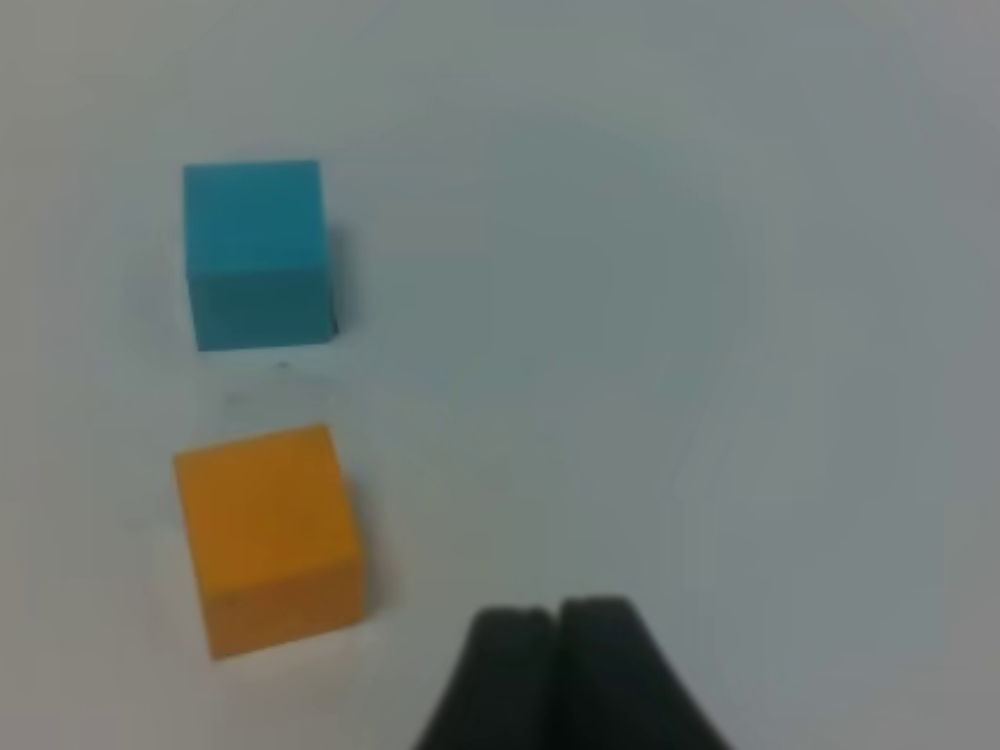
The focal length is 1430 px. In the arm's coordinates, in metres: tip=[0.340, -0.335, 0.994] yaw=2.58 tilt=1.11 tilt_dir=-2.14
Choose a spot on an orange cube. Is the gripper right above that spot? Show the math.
Orange cube: pixel (272, 538)
Going straight down, the gripper lands: below the picture
Error right in the picture ≈ -0.043 m
Error up in the picture ≈ 0.136 m
Picture right, in the arm's axes = (cos(yaw), sin(yaw)) = (cos(2.58), sin(2.58)) = (-0.846, 0.533)
Picture up, in the arm's axes = (-sin(yaw), cos(yaw)) = (-0.533, -0.846)
Move = error right * picture right + error up * picture up = -0.043 * (-0.846, 0.533) + 0.136 * (-0.533, -0.846) = (-0.036, -0.138) m
New position = tip + move = (0.340, -0.335) + (-0.036, -0.138) = (0.304, -0.473) m
Distance to move = sqrt((-0.036)^2 + (-0.138)^2) = 0.143 m
Lined up (within 0.02 m)? 0.143 >= 0.02, so no
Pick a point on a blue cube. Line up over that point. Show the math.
Blue cube: pixel (258, 253)
Going straight down, the gripper lands: below the picture
Error right in the picture ≈ -0.056 m
Error up in the picture ≈ 0.230 m
Picture right, in the arm's axes = (cos(yaw), sin(yaw)) = (cos(2.58), sin(2.58)) = (-0.846, 0.533)
Picture up, in the arm's axes = (-sin(yaw), cos(yaw)) = (-0.533, -0.846)
Move = error right * picture right + error up * picture up = -0.056 * (-0.846, 0.533) + 0.230 * (-0.533, -0.846) = (-0.075, -0.224) m
New position = tip + move = (0.340, -0.335) + (-0.075, -0.224) = (0.265, -0.559) m
Distance to move = sqrt((-0.075)^2 + (-0.224)^2) = 0.236 m
Lined up before moving (within 0.02 m)? 0.236 >= 0.02, so no
